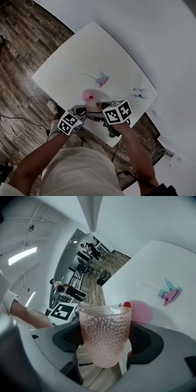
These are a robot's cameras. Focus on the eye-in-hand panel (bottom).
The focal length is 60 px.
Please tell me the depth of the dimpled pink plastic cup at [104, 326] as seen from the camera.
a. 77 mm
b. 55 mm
b
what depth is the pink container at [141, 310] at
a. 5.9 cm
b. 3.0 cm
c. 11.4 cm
c
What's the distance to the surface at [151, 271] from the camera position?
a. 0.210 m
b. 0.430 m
a
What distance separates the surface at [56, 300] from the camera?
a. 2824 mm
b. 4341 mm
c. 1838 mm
b
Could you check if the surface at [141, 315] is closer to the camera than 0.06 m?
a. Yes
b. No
b
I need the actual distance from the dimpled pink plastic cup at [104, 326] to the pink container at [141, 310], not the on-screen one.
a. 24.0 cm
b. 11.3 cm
b
